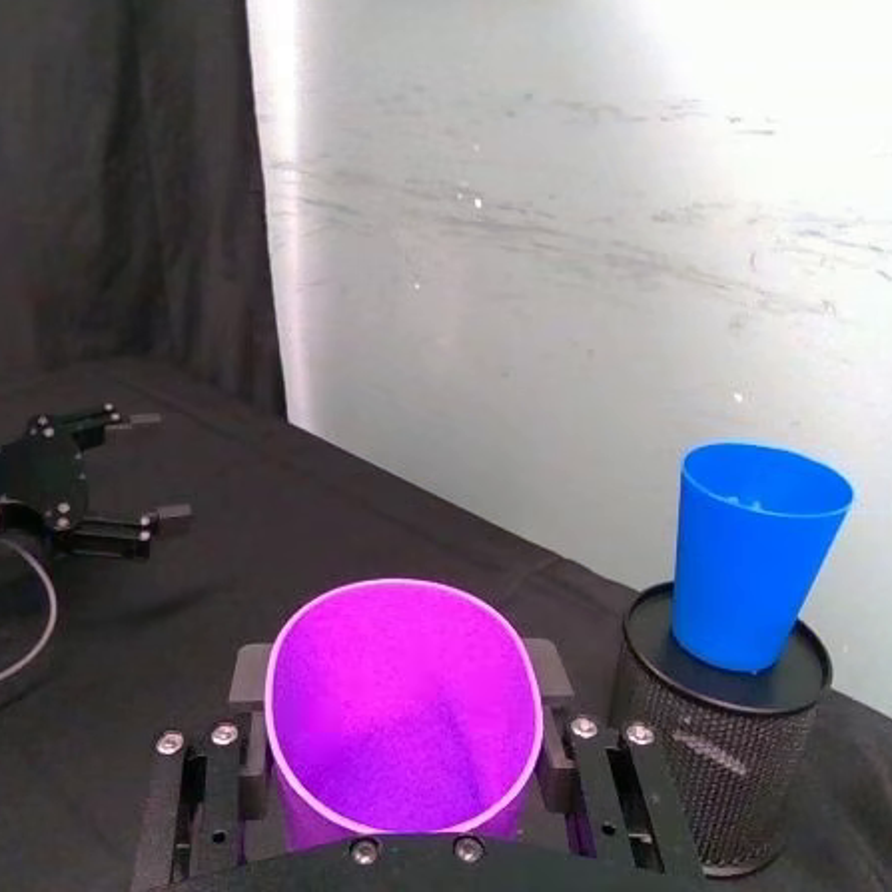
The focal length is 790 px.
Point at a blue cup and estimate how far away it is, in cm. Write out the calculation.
Location: (737, 481)
Endpoints: (689, 649), (783, 449)
Apparent span = sqrt((783 - 689)^2 + (649 - 449)^2) = 221 px
Physical span: about 9.5 cm
Distance = focal length * physical span / apparent span = 790 * 9.5 / 221 = 34.0 cm
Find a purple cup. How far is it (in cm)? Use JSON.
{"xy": [402, 681], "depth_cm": 16.7}
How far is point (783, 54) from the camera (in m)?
0.63
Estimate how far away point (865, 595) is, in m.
0.70
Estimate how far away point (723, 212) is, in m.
0.70
